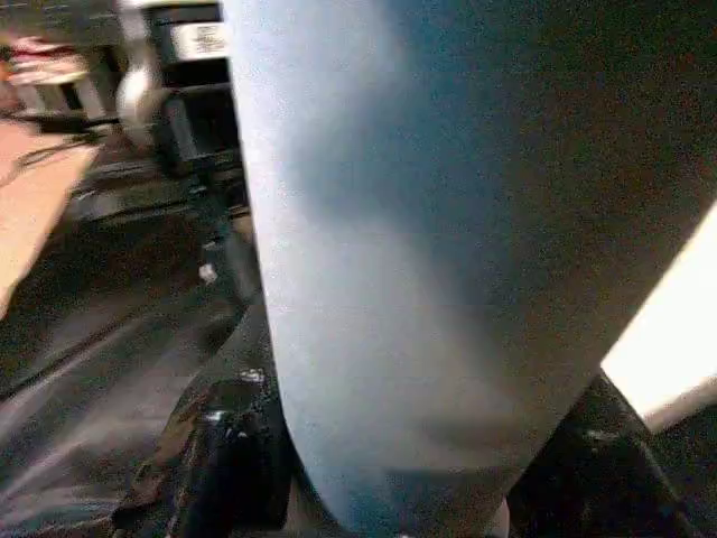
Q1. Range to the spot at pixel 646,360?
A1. Approx. 172 mm.

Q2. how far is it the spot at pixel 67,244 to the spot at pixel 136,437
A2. Approx. 139 mm.

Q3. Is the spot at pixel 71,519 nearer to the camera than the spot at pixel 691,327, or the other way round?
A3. The spot at pixel 71,519.

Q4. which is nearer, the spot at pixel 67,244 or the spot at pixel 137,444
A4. The spot at pixel 137,444.

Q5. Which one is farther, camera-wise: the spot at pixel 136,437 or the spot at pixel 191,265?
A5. The spot at pixel 191,265.

